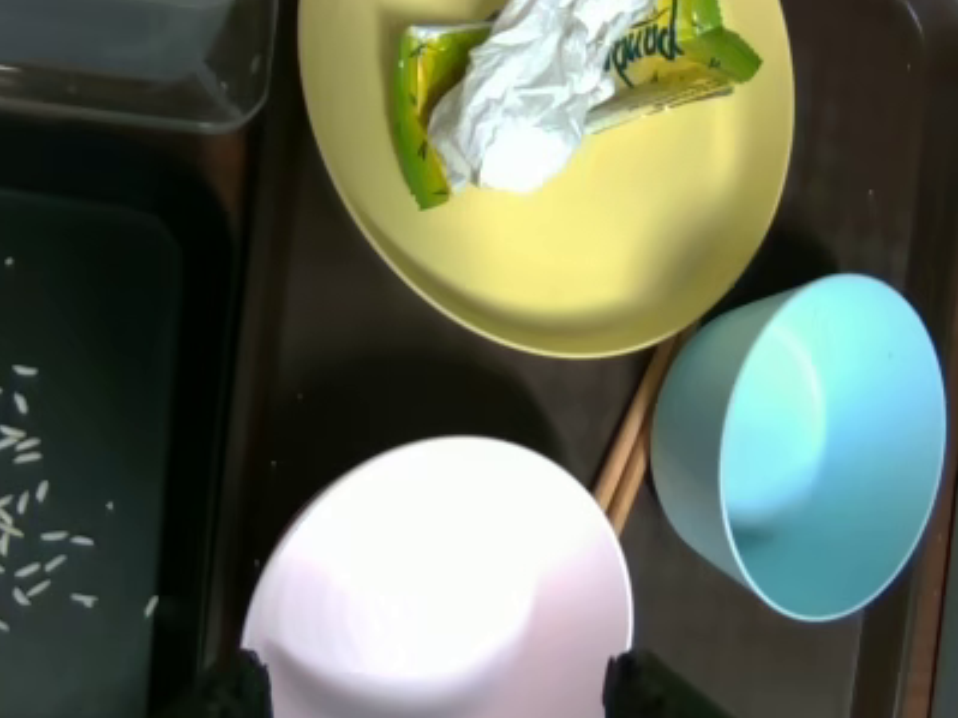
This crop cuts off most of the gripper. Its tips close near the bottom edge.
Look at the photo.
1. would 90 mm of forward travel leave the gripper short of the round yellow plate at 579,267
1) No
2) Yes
2) Yes
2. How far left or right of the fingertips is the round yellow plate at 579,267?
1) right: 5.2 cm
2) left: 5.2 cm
1) right: 5.2 cm
